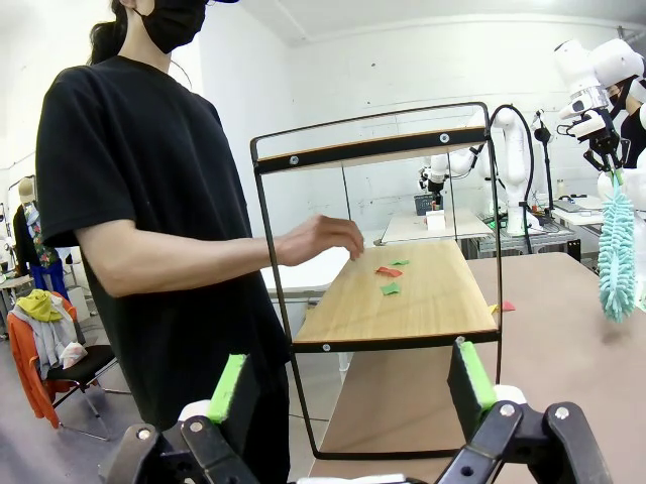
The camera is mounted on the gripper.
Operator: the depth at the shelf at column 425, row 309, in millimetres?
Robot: approximately 375 millimetres
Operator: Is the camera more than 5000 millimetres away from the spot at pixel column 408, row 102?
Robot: no
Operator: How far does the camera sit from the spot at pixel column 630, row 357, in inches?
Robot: approximately 16.3 inches
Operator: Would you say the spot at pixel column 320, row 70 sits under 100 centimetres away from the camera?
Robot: no
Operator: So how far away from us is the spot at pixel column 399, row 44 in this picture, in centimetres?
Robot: approximately 297.9 centimetres
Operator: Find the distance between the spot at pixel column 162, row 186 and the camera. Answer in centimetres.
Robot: approximately 43.3 centimetres
